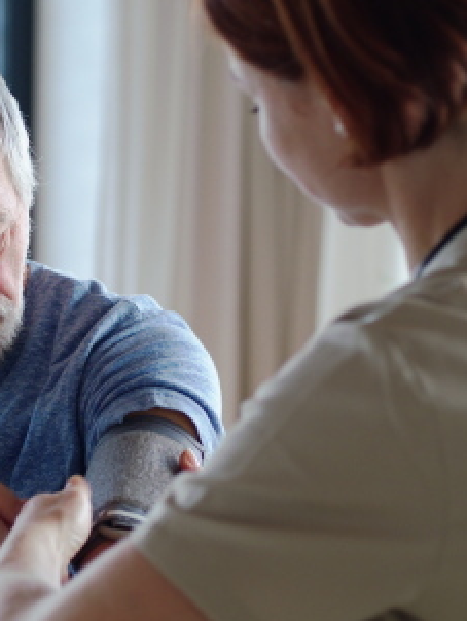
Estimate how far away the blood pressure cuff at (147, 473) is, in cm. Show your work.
Opposite edges: (188, 432), (97, 535)
Real size ≈ 12.7 cm
Size in pixels = sqrt((188 - 97)^2 + (535 - 432)^2) = 137 px
Focal length ≈ 1380 px
Depth = focal length * real size / size in pixels = 1380 * 12.7 / 137 = 127.9 cm
